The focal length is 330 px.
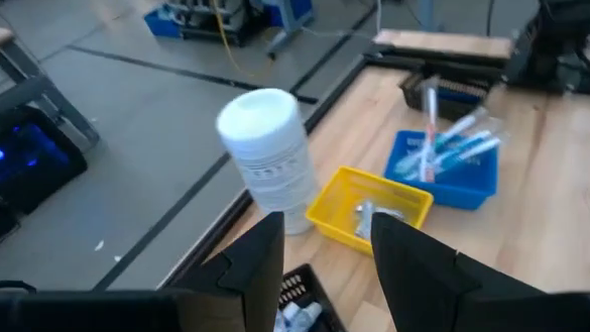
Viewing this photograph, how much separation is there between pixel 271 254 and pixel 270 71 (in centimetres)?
268.0

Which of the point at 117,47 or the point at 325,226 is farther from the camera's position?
the point at 117,47

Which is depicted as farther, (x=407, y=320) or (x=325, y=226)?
(x=325, y=226)

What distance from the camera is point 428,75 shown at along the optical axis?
27.57 inches

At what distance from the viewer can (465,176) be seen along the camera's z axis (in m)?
0.50

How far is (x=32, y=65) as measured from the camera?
205.2cm

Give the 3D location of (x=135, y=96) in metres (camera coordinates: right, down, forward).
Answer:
(-1.357, -0.593, 2.802)

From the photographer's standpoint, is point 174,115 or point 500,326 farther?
point 174,115

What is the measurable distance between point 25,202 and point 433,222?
2.43m

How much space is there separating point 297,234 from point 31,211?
7.395 ft

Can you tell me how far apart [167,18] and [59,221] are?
2360 millimetres

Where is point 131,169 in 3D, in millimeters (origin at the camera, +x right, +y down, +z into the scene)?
(-1057, 20, 2121)

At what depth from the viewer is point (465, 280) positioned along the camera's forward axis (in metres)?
0.06

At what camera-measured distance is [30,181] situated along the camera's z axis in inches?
79.85

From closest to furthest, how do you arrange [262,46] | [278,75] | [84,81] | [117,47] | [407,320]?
[407,320], [278,75], [262,46], [84,81], [117,47]

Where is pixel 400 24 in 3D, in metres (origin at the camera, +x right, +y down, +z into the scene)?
(0.886, -1.180, 2.723)

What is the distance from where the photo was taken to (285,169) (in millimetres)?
425

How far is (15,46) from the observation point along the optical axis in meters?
1.97

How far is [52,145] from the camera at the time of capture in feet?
6.87

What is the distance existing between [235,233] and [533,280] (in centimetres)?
43.3

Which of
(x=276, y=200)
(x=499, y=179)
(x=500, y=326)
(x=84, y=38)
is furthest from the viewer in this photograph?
(x=84, y=38)

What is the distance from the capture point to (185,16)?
3.27 meters

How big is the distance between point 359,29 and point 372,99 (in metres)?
2.37
